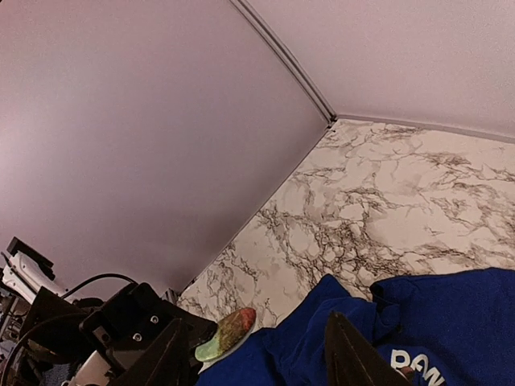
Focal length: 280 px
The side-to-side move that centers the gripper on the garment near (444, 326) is 9.6 inches to the right.
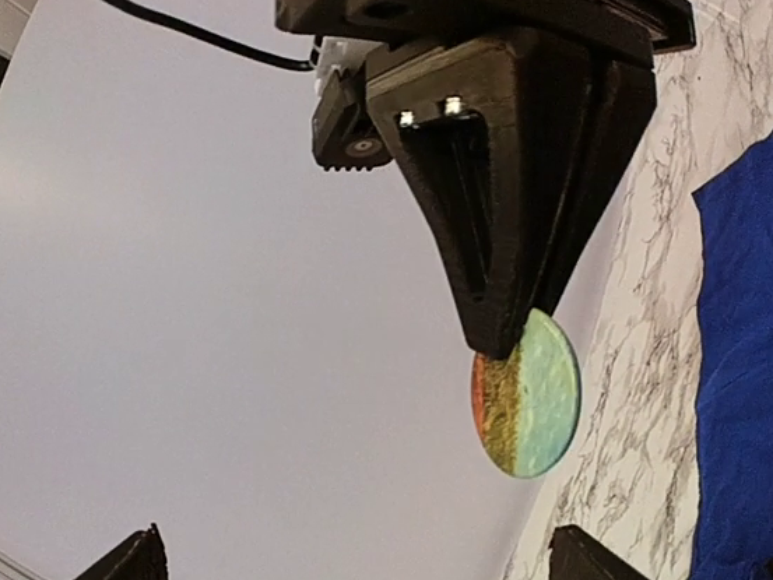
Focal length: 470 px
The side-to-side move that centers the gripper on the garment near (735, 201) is 11.5 inches to the right.
